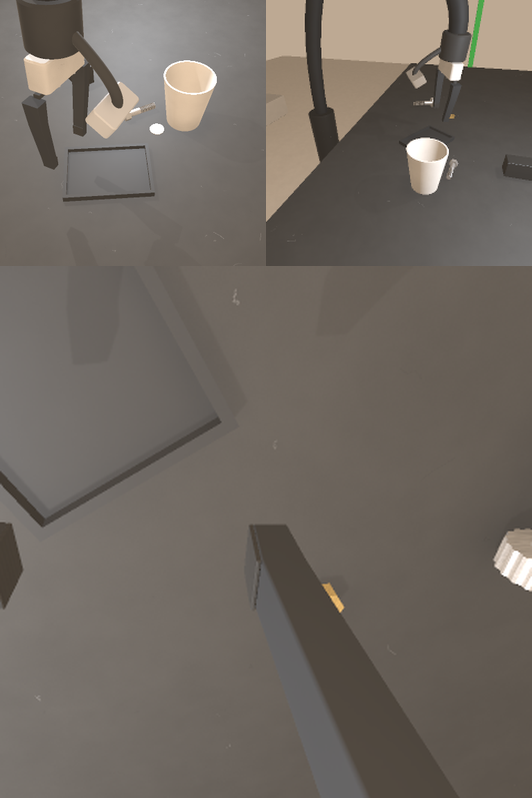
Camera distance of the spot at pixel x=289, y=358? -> ~0.177 m
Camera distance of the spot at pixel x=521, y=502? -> ~0.254 m
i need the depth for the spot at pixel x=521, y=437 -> ~0.230 m
